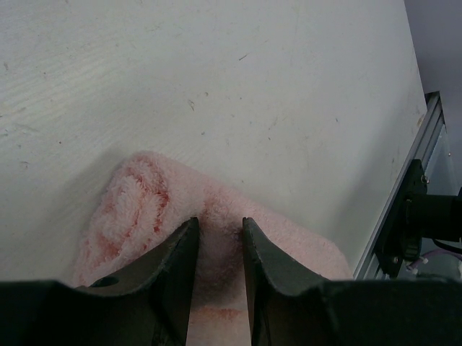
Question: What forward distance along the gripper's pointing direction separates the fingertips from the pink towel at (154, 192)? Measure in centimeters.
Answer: 0.5

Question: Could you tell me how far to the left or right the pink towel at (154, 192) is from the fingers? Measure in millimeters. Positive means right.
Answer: -31

